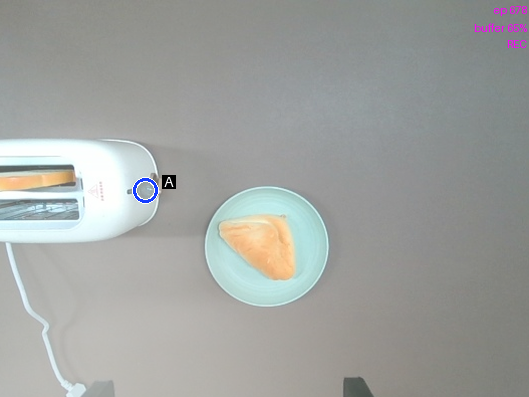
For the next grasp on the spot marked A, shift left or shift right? left
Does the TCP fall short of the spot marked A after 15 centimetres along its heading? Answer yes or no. yes
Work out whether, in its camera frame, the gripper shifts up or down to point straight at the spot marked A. up
